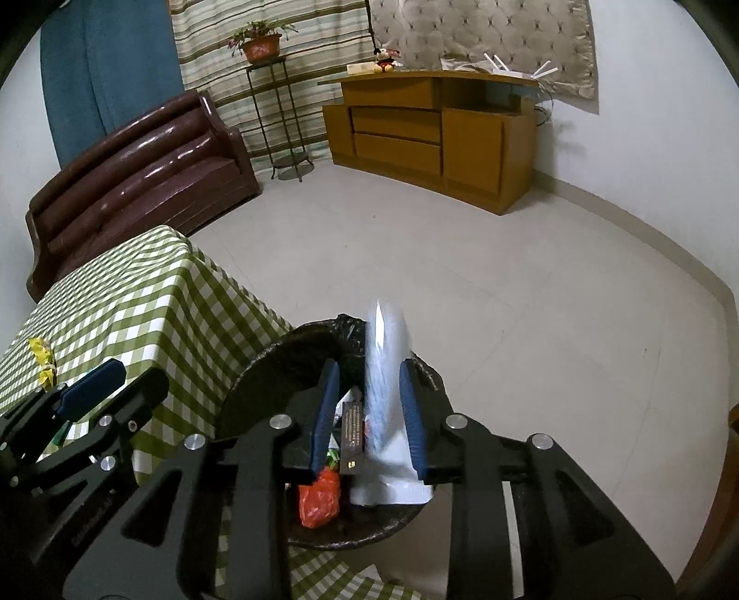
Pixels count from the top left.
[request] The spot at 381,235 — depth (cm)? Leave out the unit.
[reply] 124
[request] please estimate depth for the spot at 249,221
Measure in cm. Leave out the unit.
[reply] 156
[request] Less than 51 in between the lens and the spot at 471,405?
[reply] Yes.
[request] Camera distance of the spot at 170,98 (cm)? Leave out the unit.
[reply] 143
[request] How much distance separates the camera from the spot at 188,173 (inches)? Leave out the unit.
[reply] 62
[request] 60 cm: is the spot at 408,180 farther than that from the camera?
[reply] Yes.
